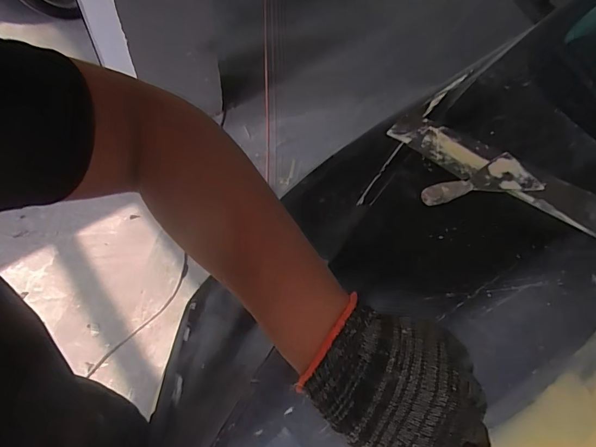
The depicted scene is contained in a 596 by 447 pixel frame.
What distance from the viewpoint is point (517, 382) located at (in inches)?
19.00

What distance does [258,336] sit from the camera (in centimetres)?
54.5

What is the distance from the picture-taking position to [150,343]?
4.717ft

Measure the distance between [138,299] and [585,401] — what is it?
4.631 feet

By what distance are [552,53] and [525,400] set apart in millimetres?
778

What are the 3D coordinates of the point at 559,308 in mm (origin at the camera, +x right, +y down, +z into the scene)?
(356, 115, 543)

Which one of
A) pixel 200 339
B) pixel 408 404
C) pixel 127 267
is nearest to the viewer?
pixel 408 404

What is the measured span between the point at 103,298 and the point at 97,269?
0.129 metres

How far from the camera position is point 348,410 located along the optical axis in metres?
0.229

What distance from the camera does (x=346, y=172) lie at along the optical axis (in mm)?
759

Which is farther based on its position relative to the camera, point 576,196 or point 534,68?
point 534,68

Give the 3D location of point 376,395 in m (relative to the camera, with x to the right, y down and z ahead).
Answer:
(0.045, 0.097, 0.226)

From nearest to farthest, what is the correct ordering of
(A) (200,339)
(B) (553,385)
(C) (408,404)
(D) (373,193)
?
(C) (408,404), (B) (553,385), (A) (200,339), (D) (373,193)

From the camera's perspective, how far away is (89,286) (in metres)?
1.547

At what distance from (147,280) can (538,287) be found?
4.503ft

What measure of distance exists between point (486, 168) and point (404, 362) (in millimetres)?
550

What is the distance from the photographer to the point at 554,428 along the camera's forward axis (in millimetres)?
454

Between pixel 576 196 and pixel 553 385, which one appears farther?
pixel 576 196

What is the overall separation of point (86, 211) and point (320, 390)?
5.720 feet

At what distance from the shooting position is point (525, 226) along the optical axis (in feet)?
2.018

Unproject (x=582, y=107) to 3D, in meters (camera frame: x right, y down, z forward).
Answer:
(0.549, -0.223, 0.772)

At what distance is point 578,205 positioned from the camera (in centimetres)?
62.4

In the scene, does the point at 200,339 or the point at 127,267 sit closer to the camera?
the point at 200,339
